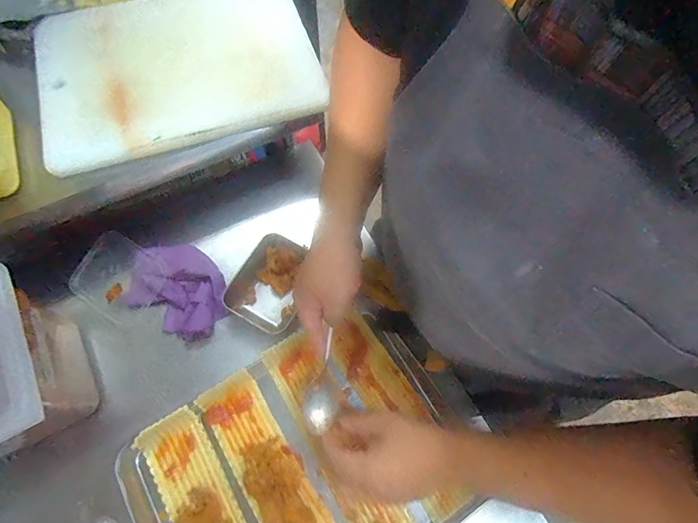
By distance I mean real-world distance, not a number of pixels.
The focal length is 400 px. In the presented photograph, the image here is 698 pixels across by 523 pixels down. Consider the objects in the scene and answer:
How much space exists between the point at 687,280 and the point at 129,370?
0.630m

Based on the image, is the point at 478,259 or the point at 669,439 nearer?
the point at 478,259

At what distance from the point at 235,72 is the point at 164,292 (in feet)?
1.145

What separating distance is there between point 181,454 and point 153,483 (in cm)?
4.4

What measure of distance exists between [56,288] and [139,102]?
0.304 m

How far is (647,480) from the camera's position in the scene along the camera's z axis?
310 mm

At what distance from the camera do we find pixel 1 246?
1.690 ft

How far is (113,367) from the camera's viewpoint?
569 mm

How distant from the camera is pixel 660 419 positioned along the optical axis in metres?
0.336

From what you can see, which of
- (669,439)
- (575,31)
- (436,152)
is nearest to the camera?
(575,31)

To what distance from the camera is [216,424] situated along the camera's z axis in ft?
1.796

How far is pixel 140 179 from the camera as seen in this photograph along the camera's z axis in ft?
1.797

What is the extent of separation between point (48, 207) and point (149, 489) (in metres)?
0.382

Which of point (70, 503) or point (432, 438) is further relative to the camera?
point (70, 503)

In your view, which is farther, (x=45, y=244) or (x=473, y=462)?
(x=45, y=244)

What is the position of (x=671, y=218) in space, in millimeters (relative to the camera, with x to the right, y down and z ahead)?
(138, -19, 169)

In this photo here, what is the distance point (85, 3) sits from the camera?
61.9 centimetres

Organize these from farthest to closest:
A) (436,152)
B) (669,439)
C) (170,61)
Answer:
(170,61)
(669,439)
(436,152)

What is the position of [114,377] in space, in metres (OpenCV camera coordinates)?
(-0.331, 0.163, 0.569)

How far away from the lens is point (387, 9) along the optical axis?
0.364 m

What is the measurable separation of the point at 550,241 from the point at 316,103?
45.7cm

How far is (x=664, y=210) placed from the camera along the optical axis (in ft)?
0.563

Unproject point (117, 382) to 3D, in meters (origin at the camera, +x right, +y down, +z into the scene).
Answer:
(-0.326, 0.170, 0.569)
